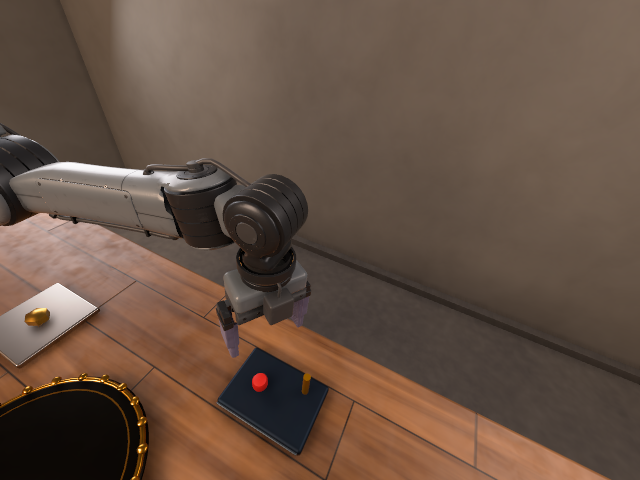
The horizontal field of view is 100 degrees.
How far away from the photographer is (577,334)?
1.438 meters

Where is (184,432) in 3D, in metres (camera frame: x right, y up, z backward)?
(-0.212, -0.301, -0.423)

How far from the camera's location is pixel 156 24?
5.025 ft

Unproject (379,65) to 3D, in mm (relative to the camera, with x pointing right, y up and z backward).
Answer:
(256, 751, -1165)

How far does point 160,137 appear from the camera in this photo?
2.042 m

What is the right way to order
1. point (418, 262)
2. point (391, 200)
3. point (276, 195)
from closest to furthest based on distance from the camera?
1. point (276, 195)
2. point (391, 200)
3. point (418, 262)

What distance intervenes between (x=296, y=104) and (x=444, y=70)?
28.04 inches

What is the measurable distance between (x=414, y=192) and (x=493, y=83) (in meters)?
0.540

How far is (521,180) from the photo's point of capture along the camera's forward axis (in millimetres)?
1166

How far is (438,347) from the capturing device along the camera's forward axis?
1441mm

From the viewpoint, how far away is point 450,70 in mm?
1068

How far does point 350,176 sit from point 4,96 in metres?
2.196

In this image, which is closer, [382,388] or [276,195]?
[276,195]

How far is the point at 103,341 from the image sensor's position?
1.707 feet

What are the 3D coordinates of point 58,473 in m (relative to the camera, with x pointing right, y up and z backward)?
(-0.347, -0.310, -0.359)

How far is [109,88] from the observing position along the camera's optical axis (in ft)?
6.542

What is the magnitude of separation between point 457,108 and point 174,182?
1.219m

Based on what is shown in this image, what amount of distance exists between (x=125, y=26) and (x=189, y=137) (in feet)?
2.224

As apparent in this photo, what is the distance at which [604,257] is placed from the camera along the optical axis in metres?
1.187

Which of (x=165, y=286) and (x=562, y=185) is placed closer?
(x=165, y=286)

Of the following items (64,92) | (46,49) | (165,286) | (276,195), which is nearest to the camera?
(276,195)

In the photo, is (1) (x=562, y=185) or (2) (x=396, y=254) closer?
(1) (x=562, y=185)

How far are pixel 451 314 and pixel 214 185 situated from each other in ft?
5.544
